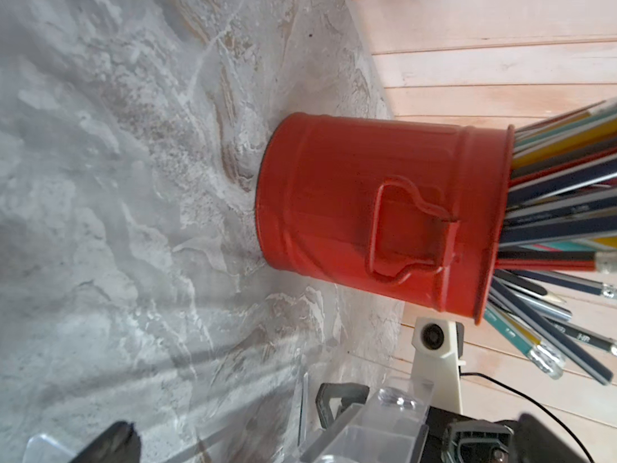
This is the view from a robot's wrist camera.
Which way in the onboard image, up or down, gets the tool pointing at the red pencil cup at pixel (376, 212)? Answer in a sentence. For pointing at the red pencil cup at pixel (376, 212), the required shift in the wrist image is up.
How far to the side of the end effector does the red pencil cup at pixel (376, 212) lie? Answer in cm. Answer in a sentence. The lateral shift required before the jaws line up with the red pencil cup at pixel (376, 212) is 2.5cm right.
gripper pushed 4cm where it points... still short of the red pencil cup at pixel (376, 212)? (yes/no) yes
